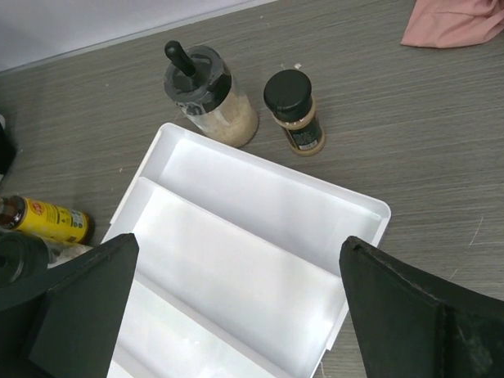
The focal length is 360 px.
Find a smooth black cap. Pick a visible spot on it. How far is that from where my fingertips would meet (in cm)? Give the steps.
Where the fingertips would meet: pixel (234, 243), depth ≈ 14.9 cm
Smooth black cap: pixel (288, 86), depth ≈ 29.7 cm
Forward = object depth − fingertip depth = 29.7 − 14.9 = 14.8 cm
Right of the fingertips ≈ 4.2 cm
Down from the fingertips ≈ -11.4 cm
Total distance = √(forward² + right² + down²) = √(14.8² + 4.2² + (-11.4)²) = 19.1 cm
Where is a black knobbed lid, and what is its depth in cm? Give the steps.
Position in the image: (196, 75)
Opposite edges: (198, 46), (198, 114)
Size in pixels = 114 − 46 = 68 px
True size ≈ 6.5 cm
Distance = focal length × true size ÷ size in pixels = 360 × 6.5 ÷ 68 = 34.4 cm
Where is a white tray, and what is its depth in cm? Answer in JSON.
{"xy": [242, 225], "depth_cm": 38.8}
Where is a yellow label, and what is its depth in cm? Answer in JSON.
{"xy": [56, 222], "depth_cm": 40.4}
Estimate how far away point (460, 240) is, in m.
0.315
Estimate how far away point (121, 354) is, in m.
0.389
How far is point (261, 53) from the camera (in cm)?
44.4
